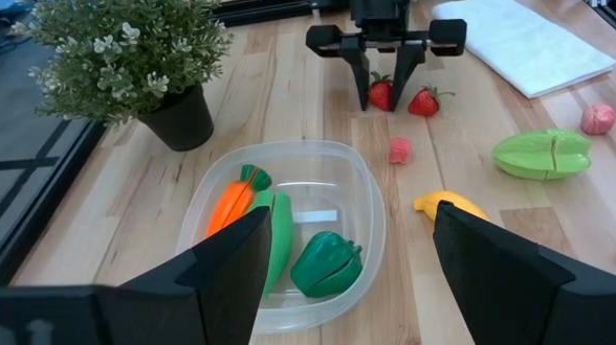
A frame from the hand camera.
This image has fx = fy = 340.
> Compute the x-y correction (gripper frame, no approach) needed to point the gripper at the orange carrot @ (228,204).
Left: 0.094 m and down: 0.090 m.
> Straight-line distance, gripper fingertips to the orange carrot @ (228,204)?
0.225 m.
